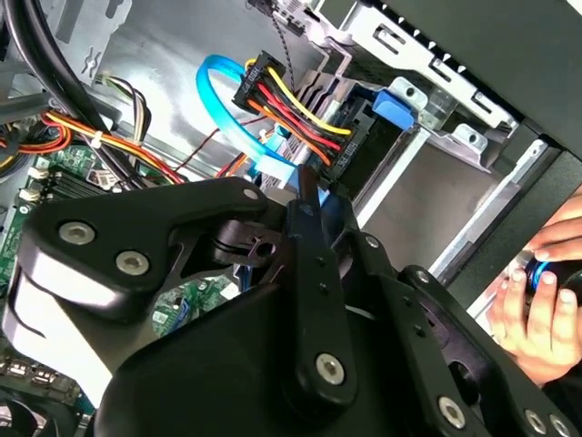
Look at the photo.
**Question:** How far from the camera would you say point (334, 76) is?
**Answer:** Point (334, 76) appears at a camera distance of 7.6 inches.

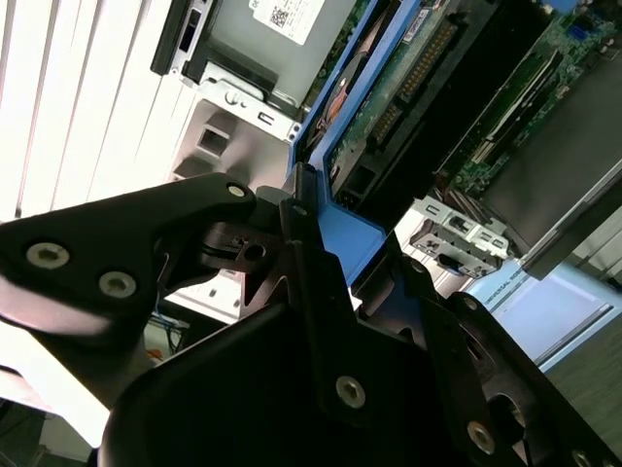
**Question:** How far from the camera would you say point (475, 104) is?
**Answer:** Point (475, 104) appears at a camera distance of 4.7 inches.

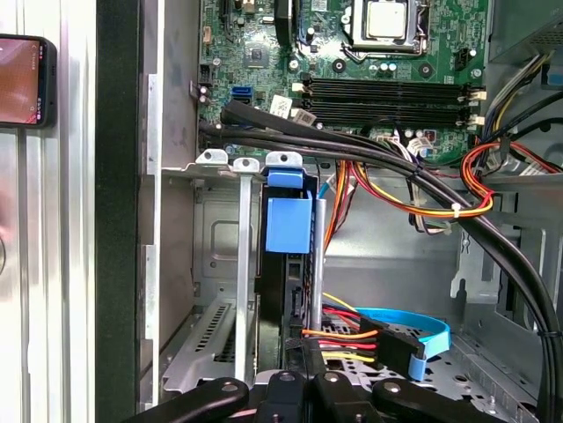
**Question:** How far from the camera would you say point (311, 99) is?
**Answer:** Point (311, 99) appears at a camera distance of 11.9 inches.

